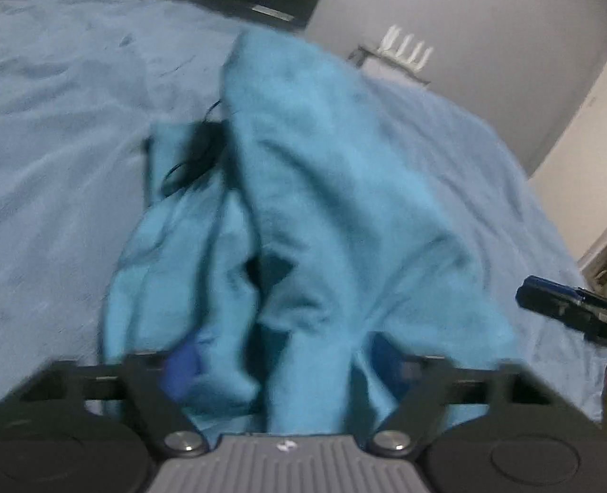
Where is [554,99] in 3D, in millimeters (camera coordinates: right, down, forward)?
(1825, -1059, 1914)

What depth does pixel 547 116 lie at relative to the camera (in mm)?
2003

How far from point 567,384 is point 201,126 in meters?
0.604

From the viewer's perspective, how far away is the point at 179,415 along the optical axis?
67 millimetres

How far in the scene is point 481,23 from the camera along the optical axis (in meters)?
1.572

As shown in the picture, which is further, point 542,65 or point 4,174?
point 542,65

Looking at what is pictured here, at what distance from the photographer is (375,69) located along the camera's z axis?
1.597 metres

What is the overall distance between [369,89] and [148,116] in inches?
27.12

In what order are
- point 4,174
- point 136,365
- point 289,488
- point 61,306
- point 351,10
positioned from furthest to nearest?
point 351,10, point 4,174, point 61,306, point 136,365, point 289,488

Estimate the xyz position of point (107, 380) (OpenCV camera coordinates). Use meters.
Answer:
(-0.053, 0.036, 0.080)

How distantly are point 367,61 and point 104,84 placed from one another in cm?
152.2

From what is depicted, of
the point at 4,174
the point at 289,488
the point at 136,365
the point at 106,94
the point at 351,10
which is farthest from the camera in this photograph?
the point at 351,10

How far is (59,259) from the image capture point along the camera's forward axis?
0.202 m

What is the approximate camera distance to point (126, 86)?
1.242ft

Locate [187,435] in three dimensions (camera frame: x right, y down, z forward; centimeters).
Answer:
(-2.2, 3.7, 6.0)

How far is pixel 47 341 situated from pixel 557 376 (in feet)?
1.941

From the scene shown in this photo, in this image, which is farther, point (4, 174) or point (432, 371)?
point (4, 174)

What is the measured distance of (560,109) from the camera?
6.437 ft

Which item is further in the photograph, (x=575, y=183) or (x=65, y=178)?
(x=575, y=183)

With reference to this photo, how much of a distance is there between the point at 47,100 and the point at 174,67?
0.740 ft

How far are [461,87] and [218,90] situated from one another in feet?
6.210

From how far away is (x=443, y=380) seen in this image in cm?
8.4

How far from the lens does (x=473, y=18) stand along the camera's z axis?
1550 mm
